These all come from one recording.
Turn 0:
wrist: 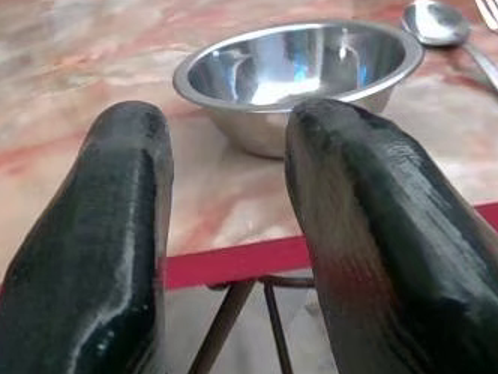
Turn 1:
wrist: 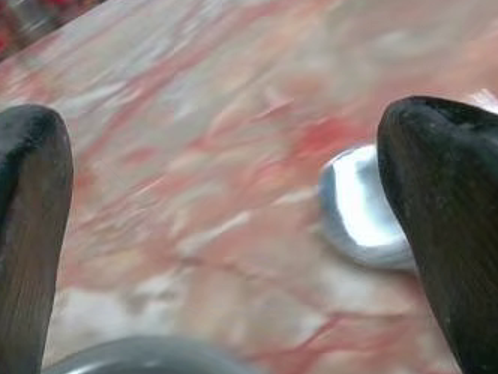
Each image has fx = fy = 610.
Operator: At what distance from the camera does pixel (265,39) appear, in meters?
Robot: 0.450
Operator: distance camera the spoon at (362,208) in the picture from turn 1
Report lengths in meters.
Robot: 0.229
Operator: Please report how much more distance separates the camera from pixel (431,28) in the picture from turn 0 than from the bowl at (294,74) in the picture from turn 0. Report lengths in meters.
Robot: 0.060
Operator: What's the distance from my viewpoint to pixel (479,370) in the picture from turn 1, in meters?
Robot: 0.080
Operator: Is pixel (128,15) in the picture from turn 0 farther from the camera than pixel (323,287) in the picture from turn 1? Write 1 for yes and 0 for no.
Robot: 1
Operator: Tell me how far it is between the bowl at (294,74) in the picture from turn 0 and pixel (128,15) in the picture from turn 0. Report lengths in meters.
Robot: 0.359
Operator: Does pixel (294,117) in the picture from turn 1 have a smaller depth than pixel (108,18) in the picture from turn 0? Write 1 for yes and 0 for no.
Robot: 1
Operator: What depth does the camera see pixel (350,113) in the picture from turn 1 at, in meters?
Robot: 0.314
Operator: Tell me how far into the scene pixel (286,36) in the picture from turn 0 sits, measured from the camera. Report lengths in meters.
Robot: 0.355
